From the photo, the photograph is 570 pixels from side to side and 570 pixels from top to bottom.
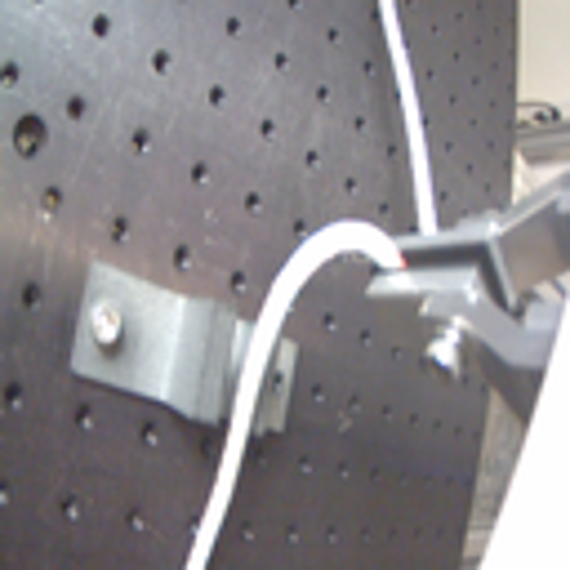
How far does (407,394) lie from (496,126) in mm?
167

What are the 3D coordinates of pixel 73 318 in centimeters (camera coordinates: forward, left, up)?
(14.2, 7.1, -0.7)

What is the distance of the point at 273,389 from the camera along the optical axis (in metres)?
0.19

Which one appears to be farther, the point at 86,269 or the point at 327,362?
the point at 327,362

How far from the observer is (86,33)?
0.14 m

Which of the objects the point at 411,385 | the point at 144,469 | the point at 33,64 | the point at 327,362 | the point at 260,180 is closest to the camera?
the point at 33,64

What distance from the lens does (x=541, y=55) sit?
2.666ft

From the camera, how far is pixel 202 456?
0.564ft

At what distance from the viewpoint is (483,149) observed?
292 mm

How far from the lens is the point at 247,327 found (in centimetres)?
17.5

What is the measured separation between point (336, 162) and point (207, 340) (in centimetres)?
9.9

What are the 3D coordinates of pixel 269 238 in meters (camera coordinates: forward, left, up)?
(0.189, 0.008, 0.015)

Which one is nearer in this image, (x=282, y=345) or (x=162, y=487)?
(x=162, y=487)

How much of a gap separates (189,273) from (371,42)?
0.13m

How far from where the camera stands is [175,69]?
163 millimetres

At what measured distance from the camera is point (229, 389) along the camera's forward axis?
0.559ft

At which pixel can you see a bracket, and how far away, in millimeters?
[166,345], 159 millimeters
